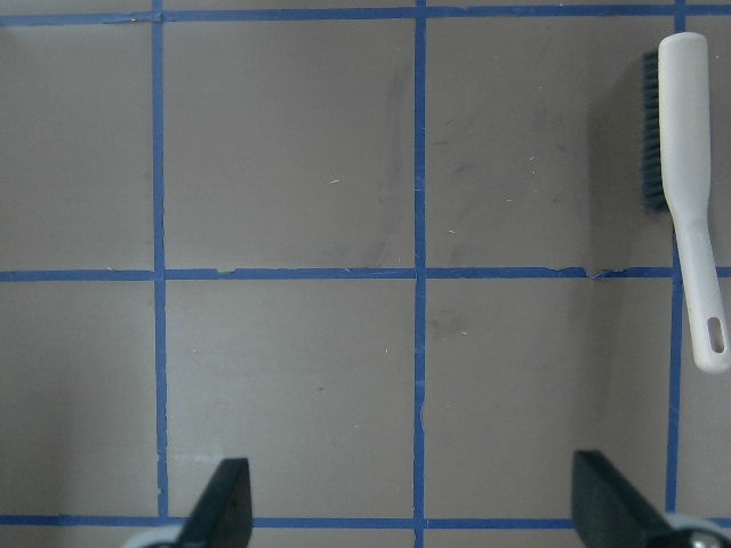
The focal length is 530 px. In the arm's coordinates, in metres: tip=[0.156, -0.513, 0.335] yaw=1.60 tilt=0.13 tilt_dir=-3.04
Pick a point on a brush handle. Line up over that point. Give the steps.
Brush handle: at (683, 51)
Spot straight below the gripper: (387, 345)
Offset right in the picture ≈ 0.243 m
Offset up in the picture ≈ 0.241 m
Picture right, in the arm's axes = (cos(yaw), sin(yaw)) = (cos(1.60), sin(1.60)) = (-0.029, 1.000)
Picture up, in the arm's axes = (-sin(yaw), cos(yaw)) = (-1.000, -0.029)
Move = offset right × picture right + offset up × picture up = 0.243 × (-0.029, 1.000) + 0.241 × (-1.000, -0.029) = (-0.248, 0.236) m
Goal = tip + move = (0.156, -0.513) + (-0.248, 0.236) = (-0.092, -0.277) m
Length of the move = √((-0.248)² + 0.236²) = 0.342 m
Lined up before the move (within 0.02 m)? 0.342 ≥ 0.02, so no
